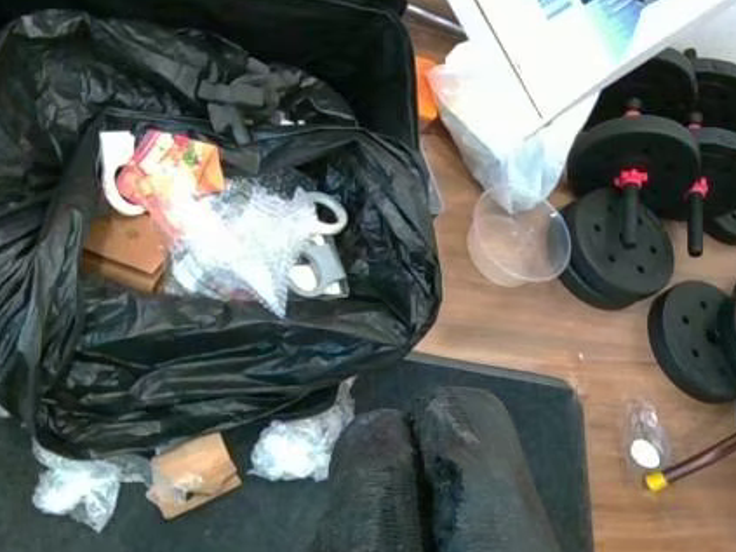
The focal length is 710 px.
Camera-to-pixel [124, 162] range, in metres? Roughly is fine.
0.79
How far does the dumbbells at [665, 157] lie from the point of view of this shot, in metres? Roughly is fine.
1.13
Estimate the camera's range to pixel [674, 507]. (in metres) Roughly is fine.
1.06
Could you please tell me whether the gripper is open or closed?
The gripper looks closed, with its two dark fingers close together.
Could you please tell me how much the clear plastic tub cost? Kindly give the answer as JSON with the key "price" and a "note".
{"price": null, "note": "The price can't be told from the photo."}
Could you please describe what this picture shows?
A view from above of an open black plastic bag holding crumpled plastic, cardboard and other items, with a clear plastic tub and black weights on a wood-look floor to the right.
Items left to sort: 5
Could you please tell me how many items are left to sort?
5 items
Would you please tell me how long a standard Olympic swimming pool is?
A standard Olympic swimming pool is 50 metres long.
